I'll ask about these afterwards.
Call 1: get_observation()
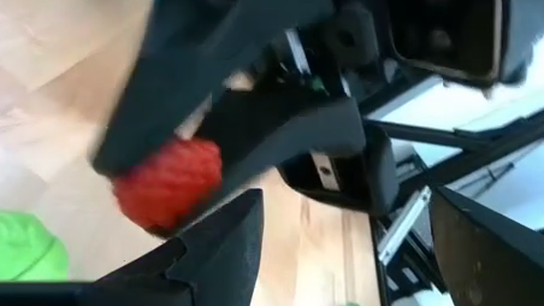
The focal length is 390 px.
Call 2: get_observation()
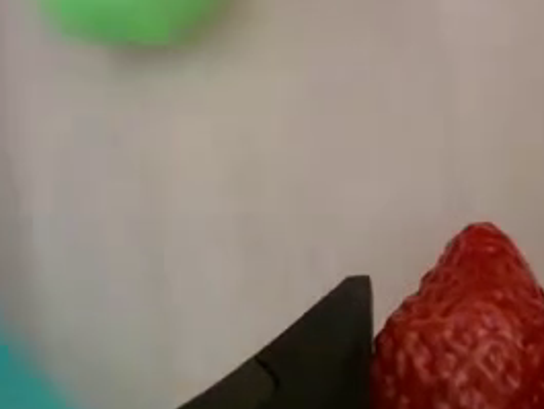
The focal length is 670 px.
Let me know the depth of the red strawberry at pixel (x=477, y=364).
0.076 meters.

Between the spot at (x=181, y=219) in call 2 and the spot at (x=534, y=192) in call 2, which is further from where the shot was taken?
The spot at (x=181, y=219) in call 2.

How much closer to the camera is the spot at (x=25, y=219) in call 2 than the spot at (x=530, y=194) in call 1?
2.431 meters.

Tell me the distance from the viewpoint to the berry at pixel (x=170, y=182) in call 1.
0.104 meters.

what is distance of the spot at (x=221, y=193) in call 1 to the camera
0.115 meters.

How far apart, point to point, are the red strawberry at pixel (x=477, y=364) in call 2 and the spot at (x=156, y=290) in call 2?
0.132 meters.

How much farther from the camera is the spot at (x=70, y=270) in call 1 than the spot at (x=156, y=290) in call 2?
0.033 meters.

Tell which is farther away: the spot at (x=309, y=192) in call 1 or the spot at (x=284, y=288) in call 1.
The spot at (x=284, y=288) in call 1.

